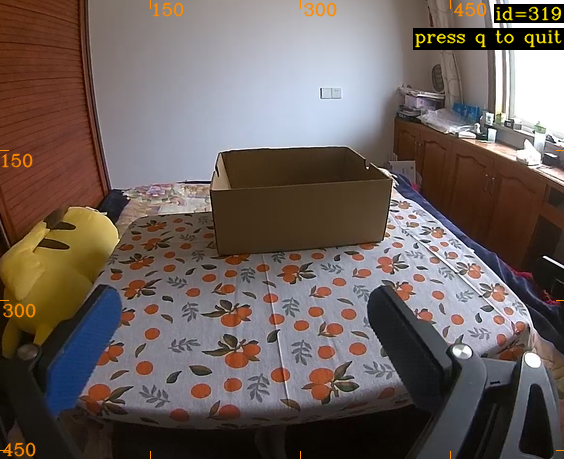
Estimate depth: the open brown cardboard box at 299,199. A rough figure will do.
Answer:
approx. 0.5 metres
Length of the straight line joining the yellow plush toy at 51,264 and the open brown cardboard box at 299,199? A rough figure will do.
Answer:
approx. 0.6 metres
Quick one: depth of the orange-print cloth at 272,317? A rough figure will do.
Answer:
approx. 0.4 metres
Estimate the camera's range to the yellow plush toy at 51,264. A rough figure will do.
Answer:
approx. 0.5 metres
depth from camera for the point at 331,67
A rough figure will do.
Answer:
approx. 2.0 metres
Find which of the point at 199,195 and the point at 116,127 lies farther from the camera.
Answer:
the point at 116,127
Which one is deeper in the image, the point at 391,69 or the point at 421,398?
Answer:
the point at 391,69
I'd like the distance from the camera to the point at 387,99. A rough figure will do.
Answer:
approx. 2.2 metres
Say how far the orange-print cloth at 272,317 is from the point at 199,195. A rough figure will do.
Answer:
approx. 1.1 metres
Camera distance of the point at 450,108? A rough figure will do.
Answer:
approx. 1.9 metres
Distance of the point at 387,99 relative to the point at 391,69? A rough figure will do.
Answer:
approx. 0.3 metres
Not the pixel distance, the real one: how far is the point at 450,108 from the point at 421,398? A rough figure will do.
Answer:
approx. 2.4 metres
